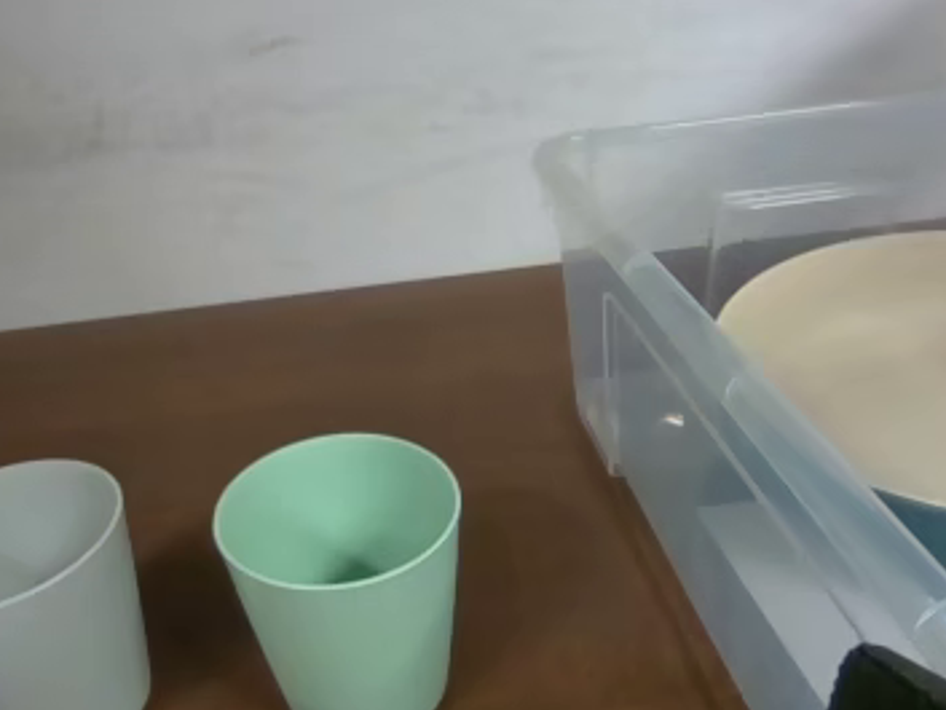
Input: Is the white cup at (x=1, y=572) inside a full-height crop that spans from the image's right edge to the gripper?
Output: no
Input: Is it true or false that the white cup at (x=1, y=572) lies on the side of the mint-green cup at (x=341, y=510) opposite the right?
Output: true
